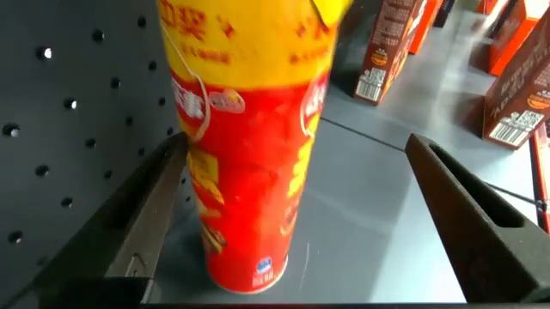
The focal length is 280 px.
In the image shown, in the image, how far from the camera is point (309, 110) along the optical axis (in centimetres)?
11.0

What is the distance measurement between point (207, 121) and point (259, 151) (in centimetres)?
2.3

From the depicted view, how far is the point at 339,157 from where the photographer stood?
1.045 feet

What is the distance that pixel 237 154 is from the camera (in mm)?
112

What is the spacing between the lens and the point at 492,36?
0.611 metres

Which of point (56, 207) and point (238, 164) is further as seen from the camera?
point (56, 207)

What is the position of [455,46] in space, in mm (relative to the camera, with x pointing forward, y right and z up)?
(578, 369, 225)

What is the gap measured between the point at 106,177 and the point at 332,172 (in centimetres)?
20.7

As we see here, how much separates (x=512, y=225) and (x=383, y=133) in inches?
11.51

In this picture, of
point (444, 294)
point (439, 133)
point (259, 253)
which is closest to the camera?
point (259, 253)

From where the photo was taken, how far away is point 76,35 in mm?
125

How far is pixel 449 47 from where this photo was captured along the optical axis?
57.2 cm

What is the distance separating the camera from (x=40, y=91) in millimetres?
122

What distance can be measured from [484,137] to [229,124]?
15.29 inches

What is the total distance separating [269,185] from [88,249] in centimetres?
7.2

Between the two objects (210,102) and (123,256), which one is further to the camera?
(210,102)

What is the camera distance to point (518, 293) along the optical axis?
0.219ft

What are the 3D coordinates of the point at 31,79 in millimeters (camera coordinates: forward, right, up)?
(117, -100, 32)

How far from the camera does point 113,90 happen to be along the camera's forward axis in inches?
5.92

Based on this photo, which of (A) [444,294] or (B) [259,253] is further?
(A) [444,294]

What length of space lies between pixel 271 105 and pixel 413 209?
230 millimetres

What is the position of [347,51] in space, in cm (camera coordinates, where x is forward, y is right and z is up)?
(50.7, 13.0, 18.9)

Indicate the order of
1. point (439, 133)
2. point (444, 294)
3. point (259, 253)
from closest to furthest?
point (259, 253), point (444, 294), point (439, 133)
